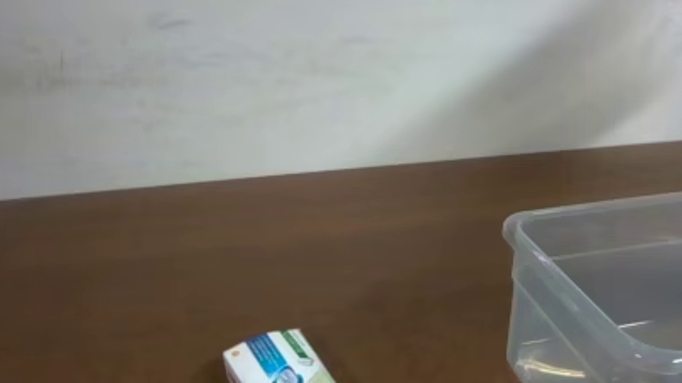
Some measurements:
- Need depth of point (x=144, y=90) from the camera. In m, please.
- 0.56 m
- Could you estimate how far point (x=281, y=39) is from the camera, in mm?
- 570 mm
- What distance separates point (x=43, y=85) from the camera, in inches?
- 21 in
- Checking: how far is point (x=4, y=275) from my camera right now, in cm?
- 45 cm
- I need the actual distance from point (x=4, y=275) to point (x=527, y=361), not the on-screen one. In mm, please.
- 414 mm
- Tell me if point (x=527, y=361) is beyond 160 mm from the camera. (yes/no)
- yes
